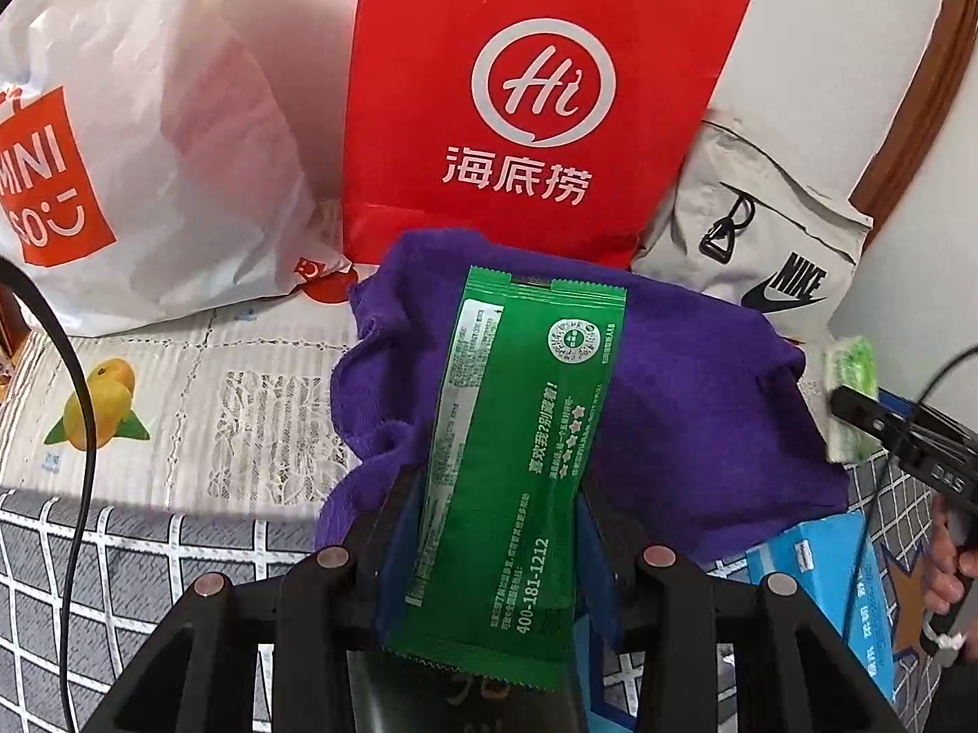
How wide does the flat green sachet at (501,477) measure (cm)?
3.9 centimetres
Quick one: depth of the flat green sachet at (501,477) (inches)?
4.1 inches
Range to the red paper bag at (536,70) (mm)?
198 millimetres
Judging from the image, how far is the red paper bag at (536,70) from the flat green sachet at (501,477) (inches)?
8.7 inches
